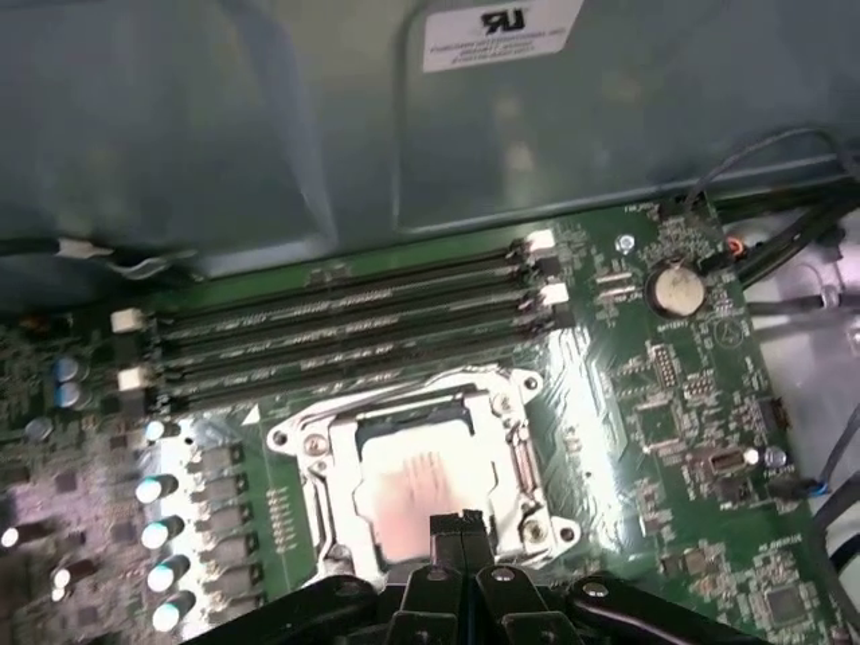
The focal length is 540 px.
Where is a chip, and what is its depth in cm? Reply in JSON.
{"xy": [786, 605], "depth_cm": 19.6}
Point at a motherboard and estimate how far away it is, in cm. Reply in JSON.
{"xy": [222, 444], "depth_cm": 19.0}
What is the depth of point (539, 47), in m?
0.110
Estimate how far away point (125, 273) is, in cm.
17.6
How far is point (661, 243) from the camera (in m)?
0.217
